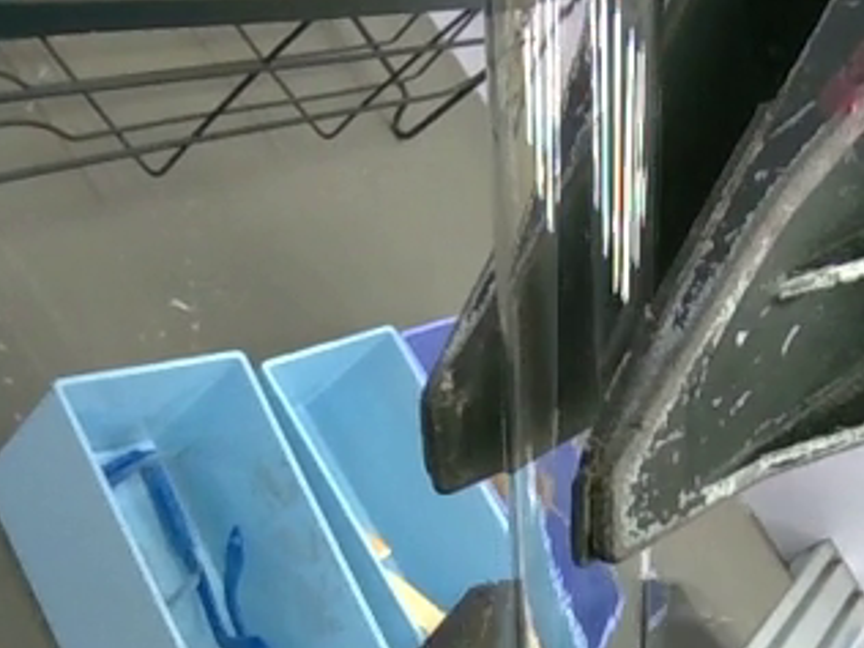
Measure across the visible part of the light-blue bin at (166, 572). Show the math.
Physical size: about 9.6 cm
Edge pixels: (54, 628), (314, 500)
Apparent size = sqrt((314 - 54)^2 + (628 - 500)^2) = 290 px
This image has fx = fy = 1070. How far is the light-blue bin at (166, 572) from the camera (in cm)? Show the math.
Distance = focal length * physical size / apparent size = 1070 * 9.6 / 290 = 35.4 cm
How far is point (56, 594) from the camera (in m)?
0.36
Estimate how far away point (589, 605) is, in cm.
12.7
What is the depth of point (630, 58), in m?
0.11
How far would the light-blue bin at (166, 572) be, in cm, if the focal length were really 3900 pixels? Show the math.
Distance = focal length * physical size / apparent size = 3900 * 9.6 / 290 = 129.1 cm
